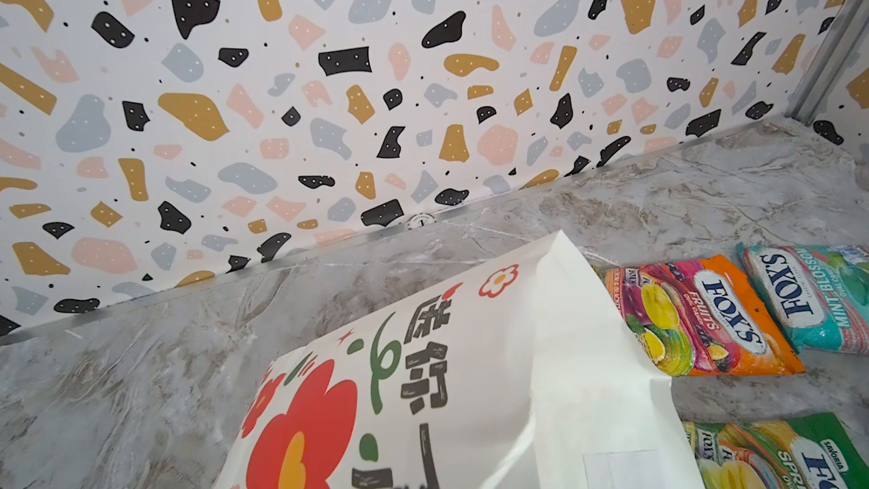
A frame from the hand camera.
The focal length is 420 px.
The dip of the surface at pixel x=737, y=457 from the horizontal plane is 9°.
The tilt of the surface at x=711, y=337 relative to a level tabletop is 11°.
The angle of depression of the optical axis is 44°.
